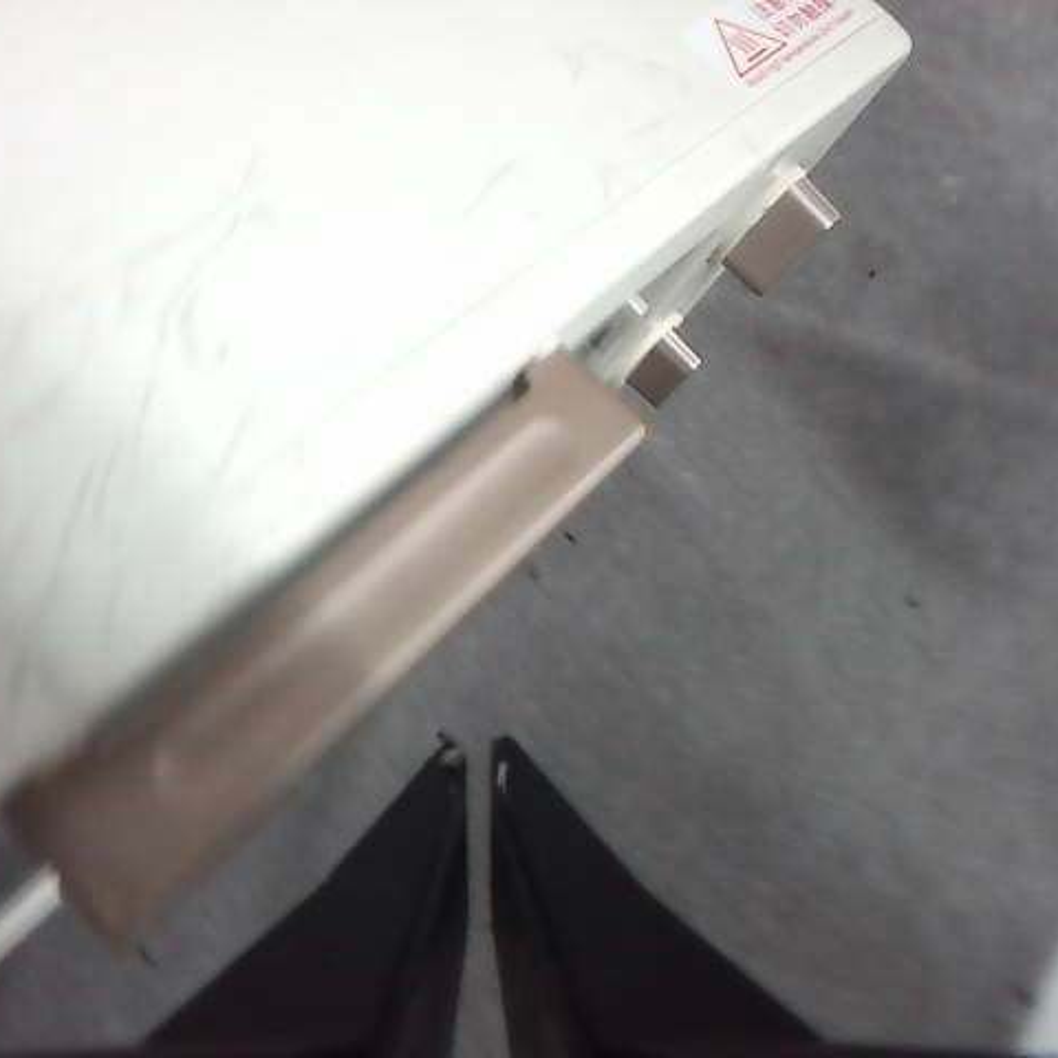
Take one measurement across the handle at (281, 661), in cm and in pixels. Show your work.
Real size ≈ 13.3 cm
Edges: (59, 882), (581, 363)
Size in the image = √((581 - 59)² + (882 - 363)²) = 736 px
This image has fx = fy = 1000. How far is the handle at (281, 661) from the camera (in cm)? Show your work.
Distance from the camera = focal length · real size / size in the image = 1000 · 13.3 / 736 = 18.1 cm
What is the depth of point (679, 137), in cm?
22.0
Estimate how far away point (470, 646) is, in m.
0.385
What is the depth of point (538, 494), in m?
0.191
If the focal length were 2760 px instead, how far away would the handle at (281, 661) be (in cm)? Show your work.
Distance from the camera = focal length · real size / size in the image = 2760 · 13.3 / 736 = 49.9 cm
